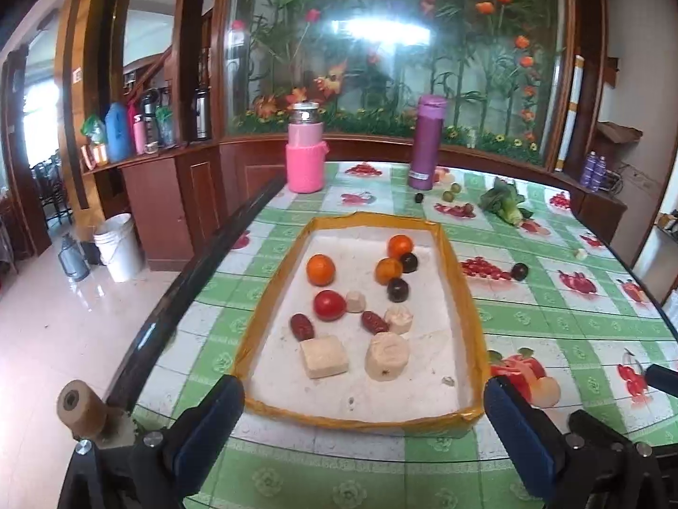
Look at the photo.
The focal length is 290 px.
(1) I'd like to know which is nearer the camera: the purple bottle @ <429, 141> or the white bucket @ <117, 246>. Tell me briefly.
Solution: The purple bottle is the nearer one.
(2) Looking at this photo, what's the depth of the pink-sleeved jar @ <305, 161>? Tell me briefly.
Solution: Its depth is about 514 mm.
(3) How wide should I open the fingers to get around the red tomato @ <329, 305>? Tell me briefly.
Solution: I'd estimate 33 mm.
